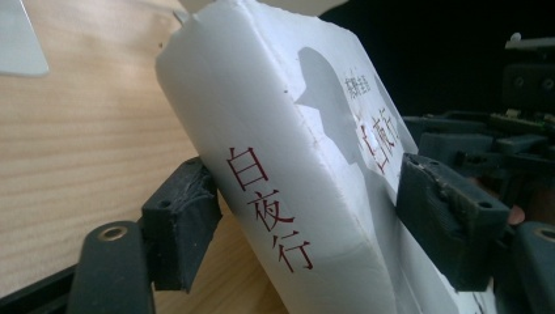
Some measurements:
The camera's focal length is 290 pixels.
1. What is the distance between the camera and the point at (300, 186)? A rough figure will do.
About 8 cm
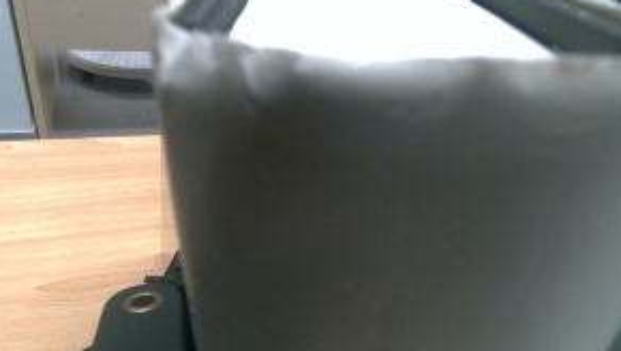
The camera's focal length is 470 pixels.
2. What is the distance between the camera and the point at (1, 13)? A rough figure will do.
About 112 cm
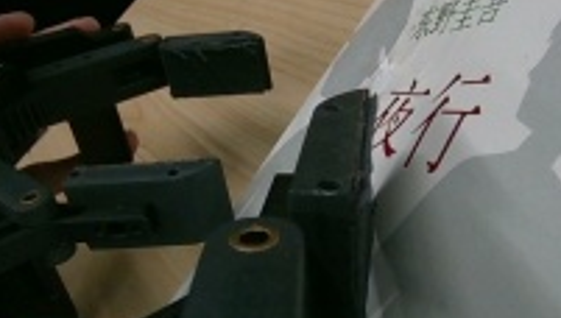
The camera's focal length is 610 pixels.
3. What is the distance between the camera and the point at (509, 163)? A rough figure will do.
About 8 cm
